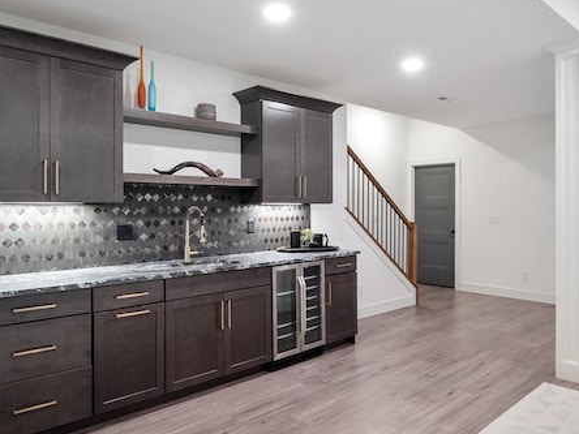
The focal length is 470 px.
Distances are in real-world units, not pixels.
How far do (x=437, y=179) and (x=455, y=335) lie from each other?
12.0 feet

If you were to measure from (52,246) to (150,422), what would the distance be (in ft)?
4.54

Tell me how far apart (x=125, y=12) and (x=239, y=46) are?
904 millimetres

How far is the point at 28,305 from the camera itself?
2700 millimetres

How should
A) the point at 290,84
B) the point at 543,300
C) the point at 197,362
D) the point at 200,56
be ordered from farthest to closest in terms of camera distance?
the point at 543,300
the point at 290,84
the point at 200,56
the point at 197,362

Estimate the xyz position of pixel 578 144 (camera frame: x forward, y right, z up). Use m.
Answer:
(3.50, 2.22, 0.56)

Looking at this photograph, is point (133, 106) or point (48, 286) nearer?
point (48, 286)

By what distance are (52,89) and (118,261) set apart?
1.31 meters

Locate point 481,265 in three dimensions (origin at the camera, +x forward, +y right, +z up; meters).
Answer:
(7.16, 3.00, -0.75)

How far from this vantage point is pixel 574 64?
11.6ft

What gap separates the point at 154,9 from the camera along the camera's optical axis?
313 centimetres

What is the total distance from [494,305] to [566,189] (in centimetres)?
313

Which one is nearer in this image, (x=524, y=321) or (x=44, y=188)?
(x=44, y=188)

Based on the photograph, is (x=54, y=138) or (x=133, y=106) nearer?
(x=54, y=138)

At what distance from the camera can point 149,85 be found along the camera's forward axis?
12.3 feet

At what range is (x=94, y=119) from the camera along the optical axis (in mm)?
3224

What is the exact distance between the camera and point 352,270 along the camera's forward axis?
15.1 feet

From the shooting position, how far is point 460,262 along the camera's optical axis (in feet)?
24.4

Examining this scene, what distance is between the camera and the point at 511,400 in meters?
3.16

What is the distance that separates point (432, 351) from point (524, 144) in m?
3.89

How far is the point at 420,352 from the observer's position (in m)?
4.27

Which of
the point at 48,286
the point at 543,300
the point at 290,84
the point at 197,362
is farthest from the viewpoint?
the point at 543,300

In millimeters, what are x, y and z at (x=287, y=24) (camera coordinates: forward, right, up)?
(3335, -9, 1363)
